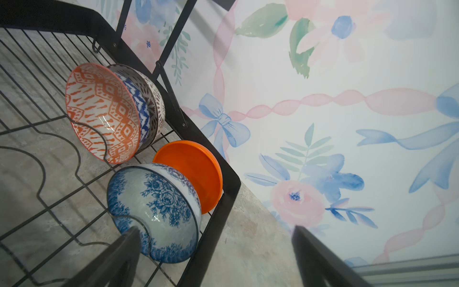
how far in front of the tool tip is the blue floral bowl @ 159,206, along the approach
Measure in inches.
3.8 in
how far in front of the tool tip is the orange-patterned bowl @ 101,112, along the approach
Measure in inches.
6.8 in
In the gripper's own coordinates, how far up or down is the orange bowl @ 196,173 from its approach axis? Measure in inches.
Down: 2.5 in
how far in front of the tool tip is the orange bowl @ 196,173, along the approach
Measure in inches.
5.6 in
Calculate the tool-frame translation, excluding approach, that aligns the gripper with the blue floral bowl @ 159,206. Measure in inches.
Left: 3.3 in and down: 3.1 in
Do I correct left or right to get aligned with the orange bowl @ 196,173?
Left
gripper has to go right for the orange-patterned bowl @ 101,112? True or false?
False
